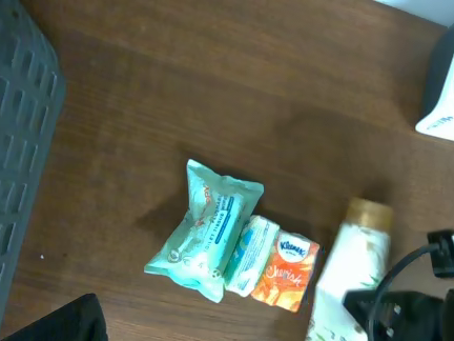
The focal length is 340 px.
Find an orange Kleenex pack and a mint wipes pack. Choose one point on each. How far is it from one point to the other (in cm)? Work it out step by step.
Orange Kleenex pack: at (280, 289), depth: about 34.6 cm
Mint wipes pack: at (191, 259), depth: about 32.0 cm
Difference in the image plane: about 9.1 cm
Depth difference = 34.6 - 32.0 = 2.6 cm
Straight-line distance = sqrt(difference in the image plane^2 + depth difference^2) = sqrt(9.1^2 + 2.6^2) = 9.5 cm
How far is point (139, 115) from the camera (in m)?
0.365
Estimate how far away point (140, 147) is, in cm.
36.3
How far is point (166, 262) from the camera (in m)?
0.317
